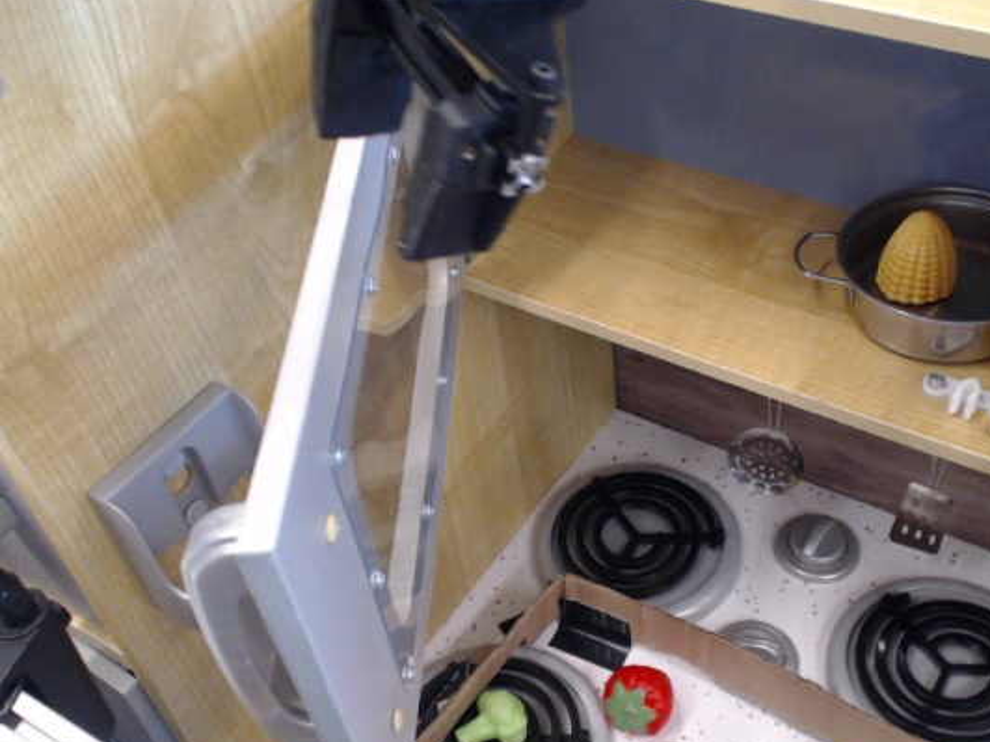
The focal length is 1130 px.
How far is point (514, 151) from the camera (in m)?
0.265
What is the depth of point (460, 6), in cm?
26.6
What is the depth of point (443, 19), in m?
0.262
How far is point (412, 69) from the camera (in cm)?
29.0
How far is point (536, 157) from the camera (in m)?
0.266
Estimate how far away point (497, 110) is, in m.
0.263
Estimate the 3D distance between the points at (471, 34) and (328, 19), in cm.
6.1
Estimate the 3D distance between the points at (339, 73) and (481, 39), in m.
0.070
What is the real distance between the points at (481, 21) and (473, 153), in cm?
3.0
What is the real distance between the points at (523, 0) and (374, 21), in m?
0.047
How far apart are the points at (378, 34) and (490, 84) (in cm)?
5.1
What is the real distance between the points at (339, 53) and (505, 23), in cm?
6.3
